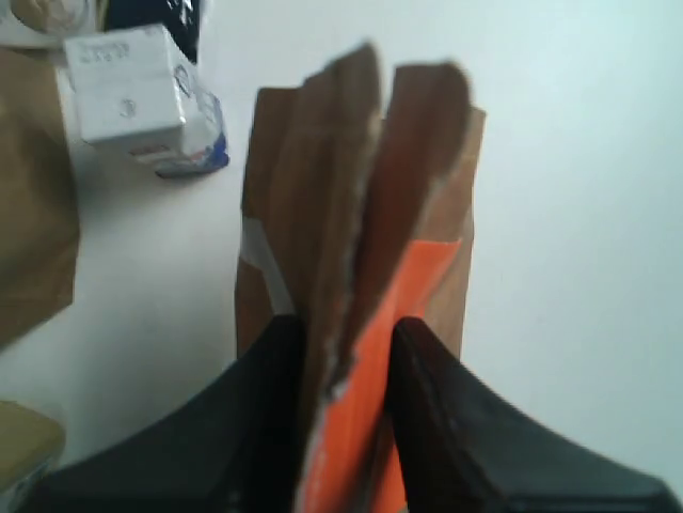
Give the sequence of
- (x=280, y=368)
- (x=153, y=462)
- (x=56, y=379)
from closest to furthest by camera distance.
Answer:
(x=153, y=462)
(x=280, y=368)
(x=56, y=379)

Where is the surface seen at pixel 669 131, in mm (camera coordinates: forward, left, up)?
(334, -207, 65)

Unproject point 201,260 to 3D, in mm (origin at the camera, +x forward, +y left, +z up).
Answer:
(323, 85, -15)

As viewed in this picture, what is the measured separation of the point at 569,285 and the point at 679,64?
15.5 centimetres

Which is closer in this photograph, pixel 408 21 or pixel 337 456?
pixel 337 456

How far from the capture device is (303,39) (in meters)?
0.324

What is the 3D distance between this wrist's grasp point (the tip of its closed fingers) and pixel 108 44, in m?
0.178

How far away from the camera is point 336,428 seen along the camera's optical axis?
0.097 metres

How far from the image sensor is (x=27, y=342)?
1.042 feet

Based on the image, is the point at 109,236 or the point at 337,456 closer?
the point at 337,456

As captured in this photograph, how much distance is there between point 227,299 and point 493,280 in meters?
0.165

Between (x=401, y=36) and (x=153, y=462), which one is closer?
(x=153, y=462)

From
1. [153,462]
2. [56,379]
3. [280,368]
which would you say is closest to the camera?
[153,462]

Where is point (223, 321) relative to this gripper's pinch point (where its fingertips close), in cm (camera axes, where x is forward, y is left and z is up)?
(20.3, 7.3, -1.9)

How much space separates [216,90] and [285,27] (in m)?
0.057

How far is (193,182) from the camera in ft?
1.059

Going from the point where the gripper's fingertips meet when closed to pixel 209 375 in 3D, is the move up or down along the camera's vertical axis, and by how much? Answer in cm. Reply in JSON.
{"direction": "down", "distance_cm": 5.2}

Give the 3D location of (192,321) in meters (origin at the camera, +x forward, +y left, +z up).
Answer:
(0.323, 0.090, -0.052)

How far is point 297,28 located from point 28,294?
0.216 metres

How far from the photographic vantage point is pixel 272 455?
8.3 centimetres

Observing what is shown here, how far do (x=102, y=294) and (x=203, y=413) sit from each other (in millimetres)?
275

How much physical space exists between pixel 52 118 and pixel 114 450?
0.957ft

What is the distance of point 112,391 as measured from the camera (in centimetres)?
32.0

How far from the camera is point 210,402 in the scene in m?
0.079

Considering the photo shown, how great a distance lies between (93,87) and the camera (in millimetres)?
218

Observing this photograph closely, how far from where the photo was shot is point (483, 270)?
1.081 feet

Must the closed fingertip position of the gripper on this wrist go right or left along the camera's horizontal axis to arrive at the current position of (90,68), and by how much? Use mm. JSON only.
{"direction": "left", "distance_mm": 104}
